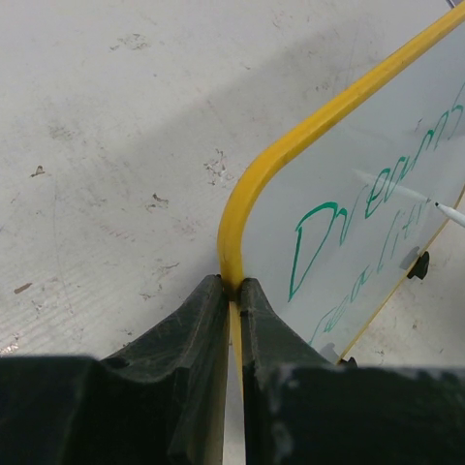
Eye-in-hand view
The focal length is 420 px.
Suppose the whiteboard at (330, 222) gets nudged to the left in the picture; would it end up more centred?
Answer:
yes
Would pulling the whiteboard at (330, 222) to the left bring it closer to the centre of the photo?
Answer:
yes
